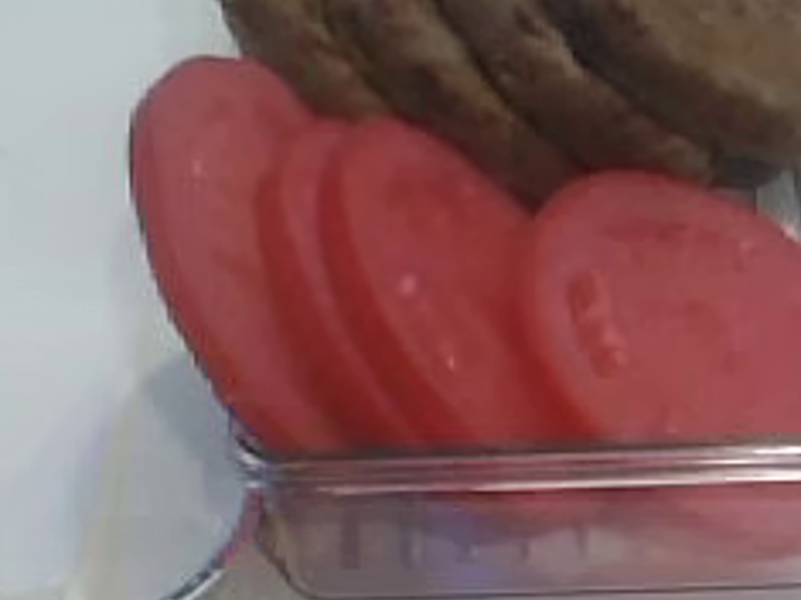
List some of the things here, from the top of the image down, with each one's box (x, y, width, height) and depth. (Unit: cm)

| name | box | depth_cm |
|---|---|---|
| red tomato slice | [130, 58, 214, 395] | 28.1 |
| red tomato slice | [324, 119, 249, 328] | 29.2 |
| red tomato slice | [259, 123, 160, 324] | 27.9 |

